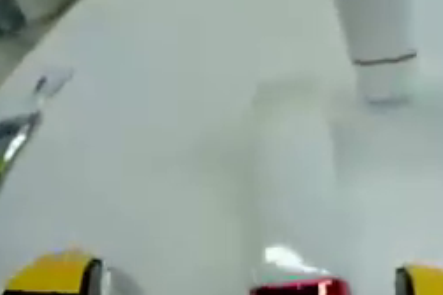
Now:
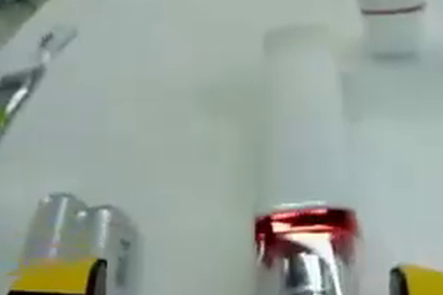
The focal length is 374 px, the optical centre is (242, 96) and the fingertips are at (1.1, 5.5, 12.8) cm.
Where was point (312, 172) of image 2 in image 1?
[304, 238]
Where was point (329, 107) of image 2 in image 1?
[321, 169]
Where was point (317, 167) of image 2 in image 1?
[310, 231]
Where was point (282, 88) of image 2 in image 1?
[275, 152]
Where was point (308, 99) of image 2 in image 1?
[302, 163]
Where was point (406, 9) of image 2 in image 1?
[397, 59]
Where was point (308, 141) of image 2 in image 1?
[302, 208]
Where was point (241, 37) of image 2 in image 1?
[233, 86]
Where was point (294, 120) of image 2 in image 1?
[288, 186]
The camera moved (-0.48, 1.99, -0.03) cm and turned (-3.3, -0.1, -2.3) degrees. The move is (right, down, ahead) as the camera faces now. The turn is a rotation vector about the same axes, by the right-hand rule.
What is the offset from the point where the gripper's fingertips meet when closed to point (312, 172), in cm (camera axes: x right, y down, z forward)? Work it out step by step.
Same point in image 1: (304, 238)
Lens distortion: too large to triangulate
Depth by eye: about 13.6 cm
Right of the camera = (x - centre x) * depth / focal length = (312 - 242) * 13.6 / 374 = 2.5 cm
Down from the camera = (y - centre y) * depth / focal length = (172 - 96) * 13.6 / 374 = 2.8 cm
Offset = (right, down, depth) - fingertips = (2.5, 2.8, 13.6) - (1.1, 5.5, 12.8) = (1.4, -2.7, 0.8) cm
Between the fingers? no
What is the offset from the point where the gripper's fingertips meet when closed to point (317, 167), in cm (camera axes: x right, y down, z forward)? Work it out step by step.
Same point in image 1: (310, 231)
Lens distortion: too large to triangulate
Depth by eye: about 13.8 cm
Right of the camera = (x - centre x) * depth / focal length = (317 - 242) * 13.8 / 374 = 2.8 cm
Down from the camera = (y - centre y) * depth / focal length = (167 - 96) * 13.8 / 374 = 2.6 cm
Offset = (right, down, depth) - fingertips = (2.8, 2.6, 13.8) - (1.1, 5.5, 12.8) = (1.7, -2.9, 1.0) cm
Between the fingers? no
